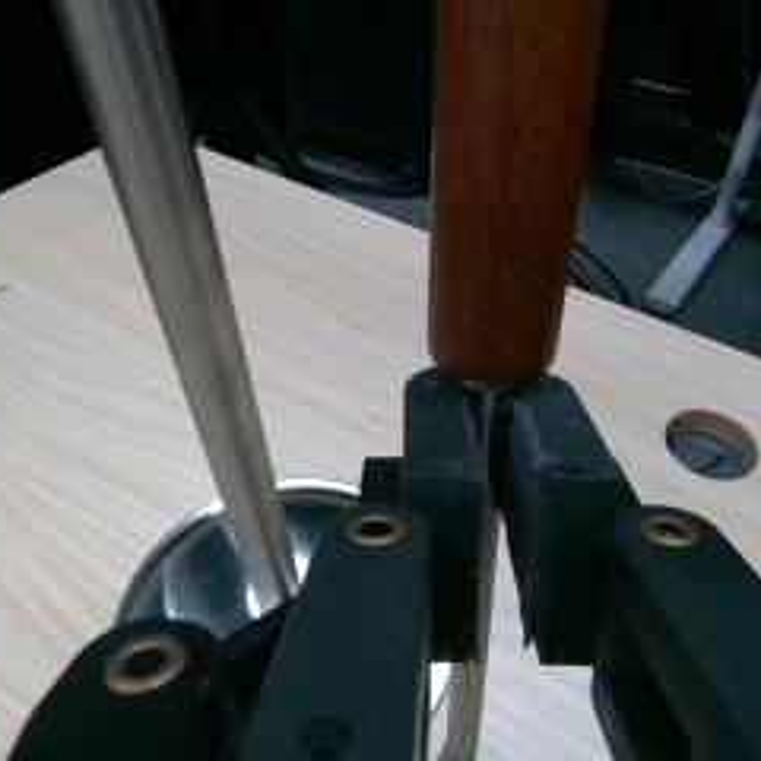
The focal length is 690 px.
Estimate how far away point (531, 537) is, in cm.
8.0
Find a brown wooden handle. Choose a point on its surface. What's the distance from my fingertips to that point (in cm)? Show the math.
Where the fingertips would meet: pixel (478, 420), depth ~ 11.2 cm
Brown wooden handle: pixel (515, 45), depth ~ 7.3 cm
Forward = object depth - fingertip depth = 7.3 - 11.2 = -3.9 cm
Right of the fingertips ~ 0.1 cm
Down from the fingertips ~ -4.2 cm
Total distance = sqrt(forward**2 + right**2 + down**2) = sqrt((-3.9)**2 + 0.1**2 + (-4.2)**2) = 5.7 cm
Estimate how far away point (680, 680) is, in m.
0.06
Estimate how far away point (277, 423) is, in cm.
38.3
